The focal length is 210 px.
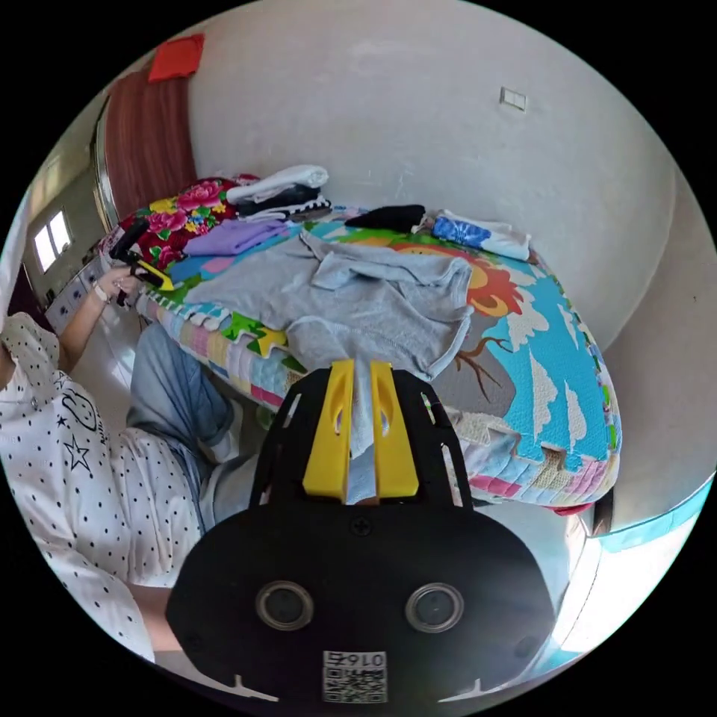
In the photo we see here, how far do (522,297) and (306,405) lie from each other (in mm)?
542

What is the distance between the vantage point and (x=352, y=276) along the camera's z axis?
430 millimetres

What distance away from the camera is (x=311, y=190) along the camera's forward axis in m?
0.777

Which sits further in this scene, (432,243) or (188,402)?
(432,243)

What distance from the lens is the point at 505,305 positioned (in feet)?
1.239

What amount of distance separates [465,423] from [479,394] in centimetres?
4.9

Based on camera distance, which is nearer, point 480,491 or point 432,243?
point 480,491

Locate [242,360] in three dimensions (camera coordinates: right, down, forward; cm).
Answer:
(-21.8, -0.7, 34.9)

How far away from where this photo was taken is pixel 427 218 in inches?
33.78

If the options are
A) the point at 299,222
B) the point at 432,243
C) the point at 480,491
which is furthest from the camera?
the point at 299,222

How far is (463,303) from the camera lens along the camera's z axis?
37.0cm

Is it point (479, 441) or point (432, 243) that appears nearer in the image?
point (479, 441)

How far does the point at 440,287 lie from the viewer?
15.61 inches

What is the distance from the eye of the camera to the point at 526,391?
244 millimetres

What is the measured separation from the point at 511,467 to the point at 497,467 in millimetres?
21

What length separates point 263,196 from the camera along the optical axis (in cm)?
69.1

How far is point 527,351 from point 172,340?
2.945 ft

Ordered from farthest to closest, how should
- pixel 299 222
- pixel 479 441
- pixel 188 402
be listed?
pixel 299 222, pixel 188 402, pixel 479 441

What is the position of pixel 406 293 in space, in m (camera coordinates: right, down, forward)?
(0.083, -0.131, 0.377)

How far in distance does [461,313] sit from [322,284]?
0.886 ft

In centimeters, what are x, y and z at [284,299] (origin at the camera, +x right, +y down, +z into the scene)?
(-14.7, -12.2, 37.8)

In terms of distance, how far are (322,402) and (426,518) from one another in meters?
0.059

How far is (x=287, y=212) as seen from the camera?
73.2cm
